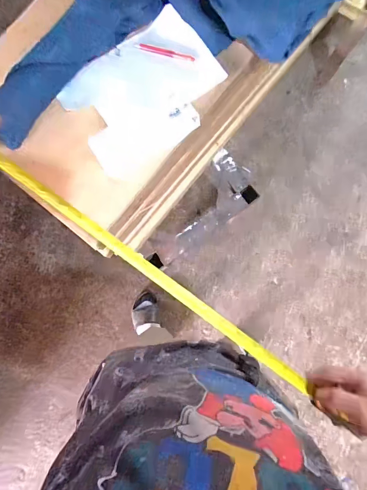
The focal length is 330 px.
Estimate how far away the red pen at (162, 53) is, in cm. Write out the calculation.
Edge pixels: (137, 45), (195, 60)
Physical size across the line of sight ≈ 11.2 cm
Size in pixels = √((195 - 137)² + (60 - 45)²) = 60 px
Depth = focal length × physical size / size in pixels = 330 × 11.2 / 60 = 61.6 cm
